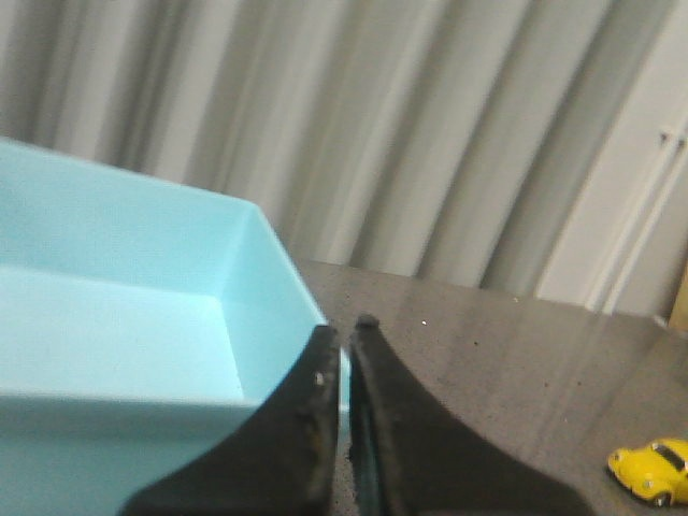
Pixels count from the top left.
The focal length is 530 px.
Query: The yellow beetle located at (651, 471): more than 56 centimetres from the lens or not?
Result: nope
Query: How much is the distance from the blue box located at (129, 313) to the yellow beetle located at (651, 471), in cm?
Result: approx 43.7 centimetres
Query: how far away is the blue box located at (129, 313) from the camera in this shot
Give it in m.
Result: Depth: 0.434 metres.
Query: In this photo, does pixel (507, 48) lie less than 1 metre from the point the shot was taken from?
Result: yep
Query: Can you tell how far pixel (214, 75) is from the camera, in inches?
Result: It's about 23.5 inches away.
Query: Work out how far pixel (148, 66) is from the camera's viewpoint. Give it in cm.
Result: Depth: 59.6 centimetres.
